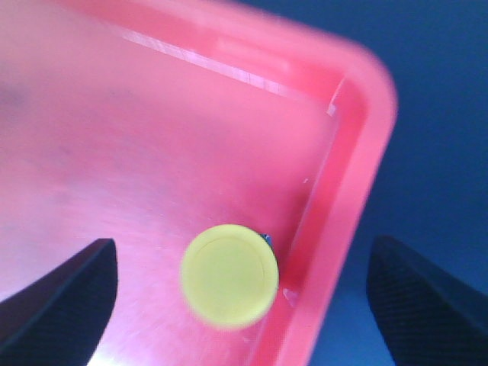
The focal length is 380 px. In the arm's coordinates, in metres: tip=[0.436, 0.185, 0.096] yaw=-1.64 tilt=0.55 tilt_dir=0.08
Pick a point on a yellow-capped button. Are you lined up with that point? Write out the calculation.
Yellow-capped button: pixel (229, 267)
Where the gripper would land: (246, 260)
Error right in the image ≈ -0.007 m
Error up in the image ≈ -0.002 m
Image right, in the arm's axes = (cos(yaw), sin(yaw)) = (cos(-1.64), sin(-1.64)) = (-0.069, -0.998)
Image up, in the arm's axes = (-sin(yaw), cos(yaw)) = (0.998, -0.069)
Move = error right × image right + error up × image up = -0.007 × (-0.069, -0.998) + (-0.002) × (0.998, -0.069) = (-0.002, 0.007) m
Target = tip + move = (0.436, 0.185) + (-0.002, 0.007) = (0.434, 0.192) m
Distance to move = √((-0.002)² + 0.007²) = 0.007 m
Lined up (within 0.02 m)? 0.007 < 0.02, so yes
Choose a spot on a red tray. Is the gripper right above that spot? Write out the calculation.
Red tray: pixel (162, 121)
Where the gripper would land: (246, 260)
Error right in the image ≈ -0.061 m
Error up in the image ≈ 0.081 m
Image right, in the arm's axes = (cos(yaw), sin(yaw)) = (cos(-1.64), sin(-1.64)) = (-0.069, -0.998)
Image up, in the arm's axes = (-sin(yaw), cos(yaw)) = (0.998, -0.069)
Move = error right × image right + error up × image up = -0.061 × (-0.069, -0.998) + 0.081 × (0.998, -0.069) = (0.085, 0.055) m
Target = tip + move = (0.436, 0.185) + (0.085, 0.055) = (0.521, 0.240) m
Distance to move = √(0.085² + 0.055²) = 0.101 m
Lined up (within 0.02 m)? 0.101 ≥ 0.02, so no
